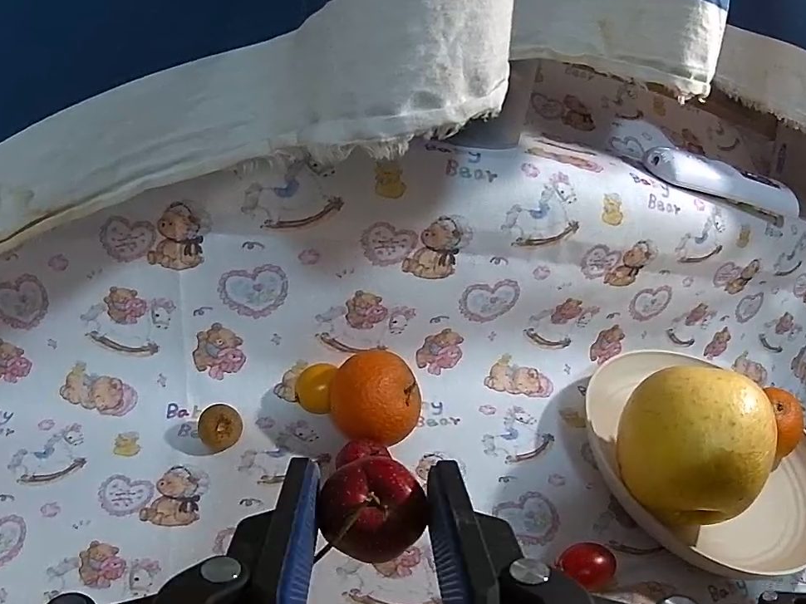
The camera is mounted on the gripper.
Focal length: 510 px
Prompt: Suppose a lens blur is added that grows stronger with distance from the camera. Which of the dark red cherry seen at (372, 508) or the white remote would be less blurred?
Response: the dark red cherry

Prompt: If I tell you to grab whichever is farther right in the image, which do you take, the dark red cherry seen at (372, 508) or the white remote?
Response: the white remote

Prompt: In which direction, left or right, would the white remote travel across the frame if it were taken away from the middle?
Response: right

Prompt: Which border of the frame, right or left, lies furthest from the bear-print cloth seen at (38, 370)?
Response: right

Prompt: Suppose one were moved onto the camera's line of sight to the other, both keeping their distances. Which of the white remote or the dark red cherry seen at (372, 508) would be blocked?
Response: the white remote

